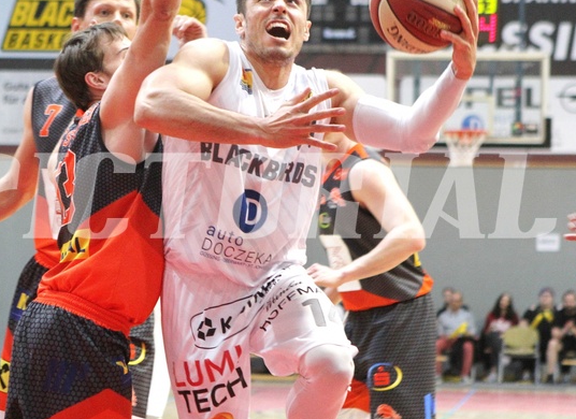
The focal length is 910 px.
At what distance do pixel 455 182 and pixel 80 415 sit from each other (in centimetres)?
1384

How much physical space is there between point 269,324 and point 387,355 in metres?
1.24

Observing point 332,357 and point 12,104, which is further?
point 12,104

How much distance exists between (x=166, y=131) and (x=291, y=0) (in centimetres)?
92

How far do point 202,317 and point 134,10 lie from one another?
2.02m

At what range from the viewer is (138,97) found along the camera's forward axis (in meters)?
3.13

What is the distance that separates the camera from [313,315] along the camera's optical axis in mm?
3399

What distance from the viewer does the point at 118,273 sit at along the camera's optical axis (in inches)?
125

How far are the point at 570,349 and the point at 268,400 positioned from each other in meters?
5.68

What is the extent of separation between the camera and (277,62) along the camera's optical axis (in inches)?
144

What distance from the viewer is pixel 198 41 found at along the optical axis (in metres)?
3.65

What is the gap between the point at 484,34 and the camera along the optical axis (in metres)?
12.6

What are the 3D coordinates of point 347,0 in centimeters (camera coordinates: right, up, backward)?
(91, 319, -1392)

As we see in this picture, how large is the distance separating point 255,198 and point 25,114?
1647 mm

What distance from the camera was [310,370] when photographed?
3.32m

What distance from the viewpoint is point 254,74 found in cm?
368

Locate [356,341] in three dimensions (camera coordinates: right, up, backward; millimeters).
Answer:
(348, -673, -4688)

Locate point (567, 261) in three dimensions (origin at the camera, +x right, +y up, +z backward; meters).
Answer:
(4.96, -0.92, -16.38)

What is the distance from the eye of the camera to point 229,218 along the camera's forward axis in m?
3.50

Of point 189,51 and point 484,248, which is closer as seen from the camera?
point 189,51
